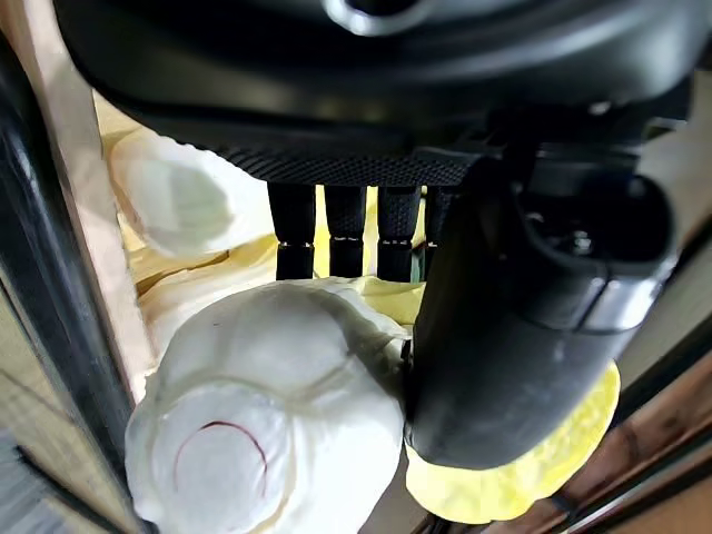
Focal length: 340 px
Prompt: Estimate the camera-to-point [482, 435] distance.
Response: 7.2 cm

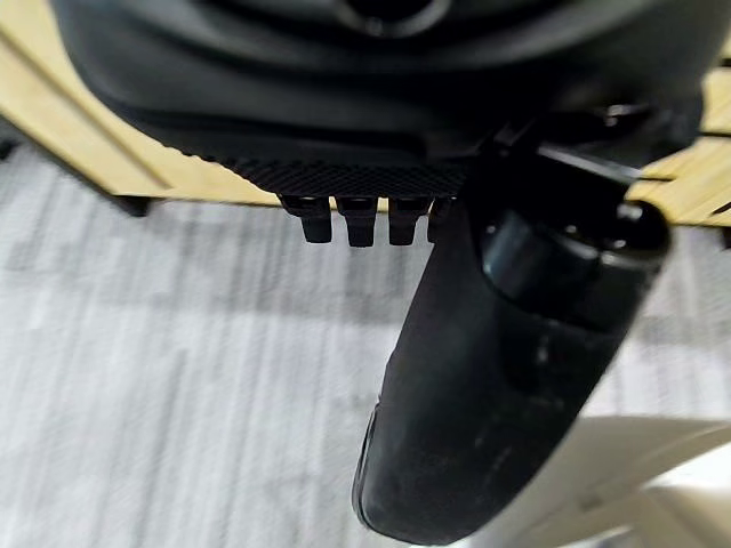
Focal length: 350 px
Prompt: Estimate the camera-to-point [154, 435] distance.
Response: 58.5 cm

